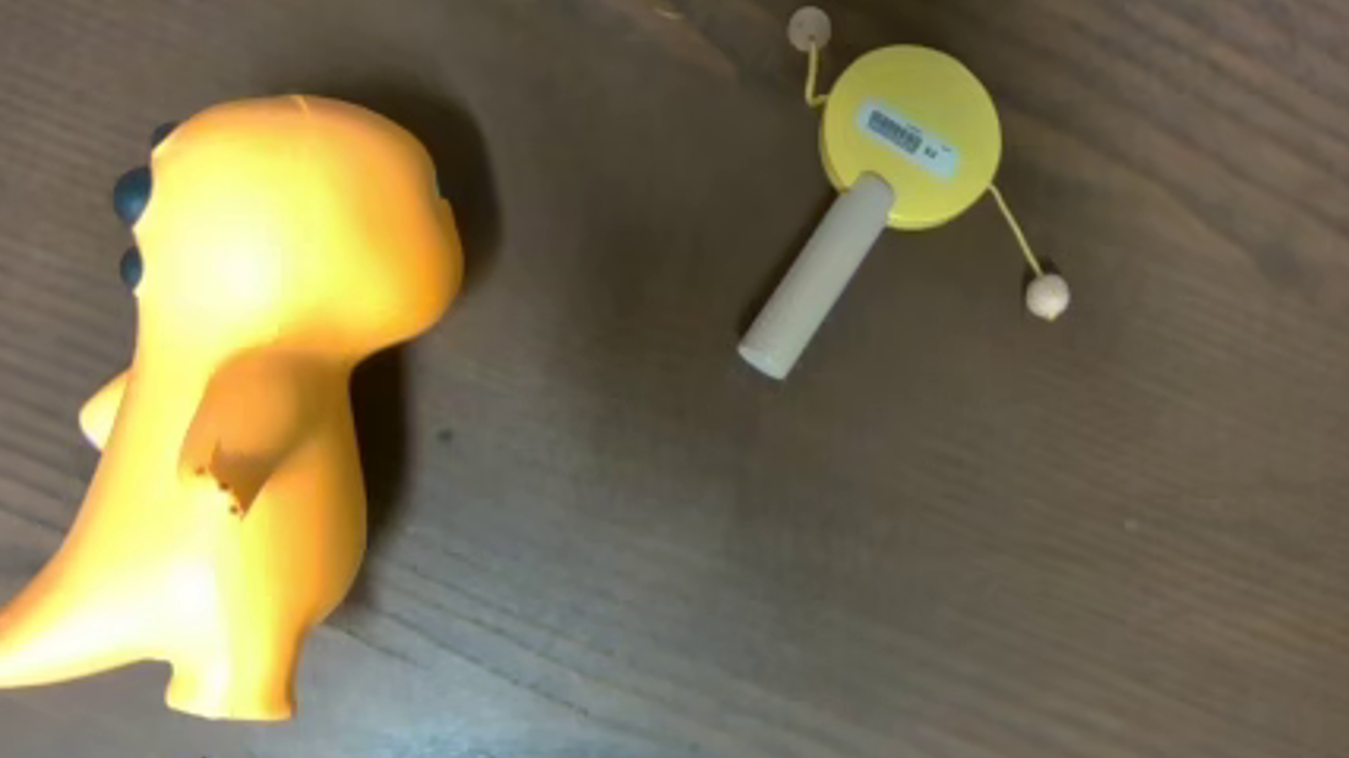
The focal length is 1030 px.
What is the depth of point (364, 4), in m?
0.27
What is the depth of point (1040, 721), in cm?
28.8
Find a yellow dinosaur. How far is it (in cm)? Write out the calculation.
Pixel: (295, 257)
Edges: (107, 667), (359, 112)
Apparent size = √((359 − 107)² + (667 − 112)²) = 610 px
Physical size ≈ 13.0 cm
Depth = focal length × physical size / apparent size = 1030 × 13.0 / 610 = 22.0 cm
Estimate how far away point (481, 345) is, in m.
0.28
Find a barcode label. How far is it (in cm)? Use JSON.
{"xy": [886, 124], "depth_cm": 27.6}
